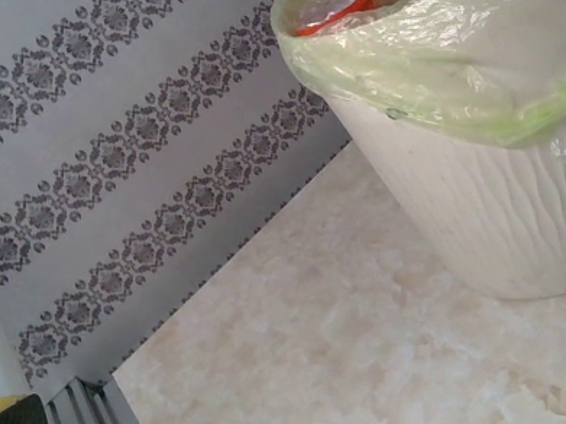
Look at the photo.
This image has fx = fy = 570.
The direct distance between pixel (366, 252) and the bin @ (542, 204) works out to 28 cm.
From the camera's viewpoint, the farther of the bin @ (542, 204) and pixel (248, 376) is pixel (248, 376).
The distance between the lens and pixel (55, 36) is 71 cm.
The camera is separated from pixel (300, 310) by 66 cm.
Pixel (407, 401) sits 49 cm from the camera.
